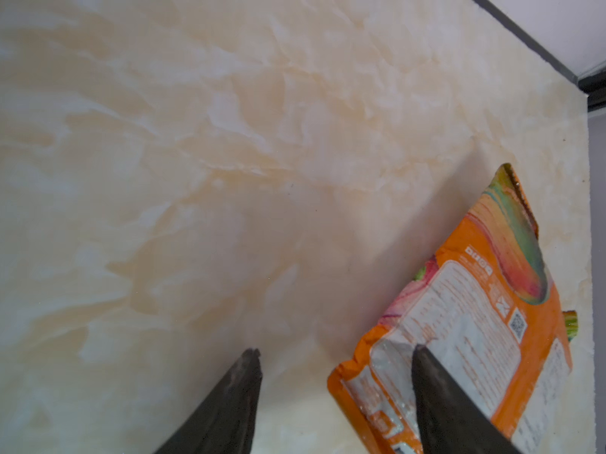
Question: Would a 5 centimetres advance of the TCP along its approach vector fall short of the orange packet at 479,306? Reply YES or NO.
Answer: NO.

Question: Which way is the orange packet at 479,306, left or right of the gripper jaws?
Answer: I'm going with right.

